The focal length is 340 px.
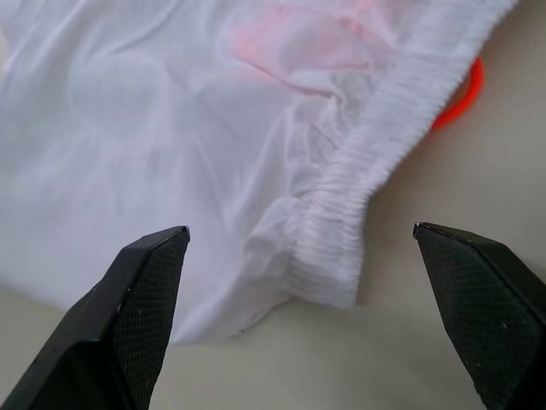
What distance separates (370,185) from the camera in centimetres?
10.1

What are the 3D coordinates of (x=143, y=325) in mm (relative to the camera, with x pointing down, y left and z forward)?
(24, 25, 67)

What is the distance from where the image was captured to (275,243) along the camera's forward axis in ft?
0.36

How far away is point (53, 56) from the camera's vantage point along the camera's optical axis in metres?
0.21

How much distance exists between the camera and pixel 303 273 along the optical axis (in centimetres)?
10.9

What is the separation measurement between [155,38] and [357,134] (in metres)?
0.14

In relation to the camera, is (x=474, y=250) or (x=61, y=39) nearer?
(x=474, y=250)

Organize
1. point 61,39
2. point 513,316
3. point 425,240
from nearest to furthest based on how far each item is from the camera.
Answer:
point 513,316, point 425,240, point 61,39

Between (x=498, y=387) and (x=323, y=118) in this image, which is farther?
(x=323, y=118)

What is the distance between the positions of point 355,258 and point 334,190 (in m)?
0.02

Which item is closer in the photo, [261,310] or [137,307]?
[137,307]

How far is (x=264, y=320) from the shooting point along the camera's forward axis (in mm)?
123

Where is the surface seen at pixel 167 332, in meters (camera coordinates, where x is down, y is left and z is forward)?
(0.030, 0.024, 0.079)

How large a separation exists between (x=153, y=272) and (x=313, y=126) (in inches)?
2.80

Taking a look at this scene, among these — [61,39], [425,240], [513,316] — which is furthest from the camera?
[61,39]

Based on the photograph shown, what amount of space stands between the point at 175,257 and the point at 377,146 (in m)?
0.07

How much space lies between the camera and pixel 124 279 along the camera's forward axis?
65 mm

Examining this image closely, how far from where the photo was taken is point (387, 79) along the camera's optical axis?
0.354 feet

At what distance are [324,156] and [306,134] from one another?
10 mm

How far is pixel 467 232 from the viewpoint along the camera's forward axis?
0.272ft

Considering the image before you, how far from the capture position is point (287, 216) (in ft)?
0.36

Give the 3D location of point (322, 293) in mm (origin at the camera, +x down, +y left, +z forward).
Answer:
(29, -17, 110)

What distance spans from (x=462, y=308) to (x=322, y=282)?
0.04 meters
